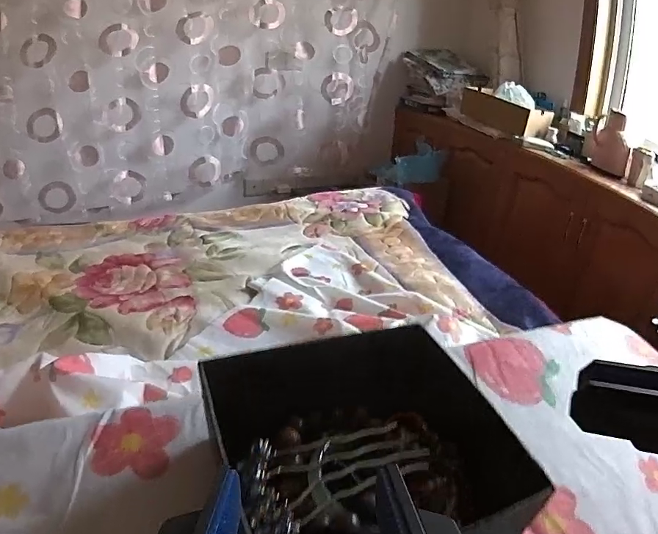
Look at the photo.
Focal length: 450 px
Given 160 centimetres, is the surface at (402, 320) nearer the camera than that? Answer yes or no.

yes

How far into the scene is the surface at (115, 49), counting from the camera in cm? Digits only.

151.5

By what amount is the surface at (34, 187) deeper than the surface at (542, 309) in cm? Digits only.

65.4

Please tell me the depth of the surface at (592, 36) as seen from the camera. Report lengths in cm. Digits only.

151.0

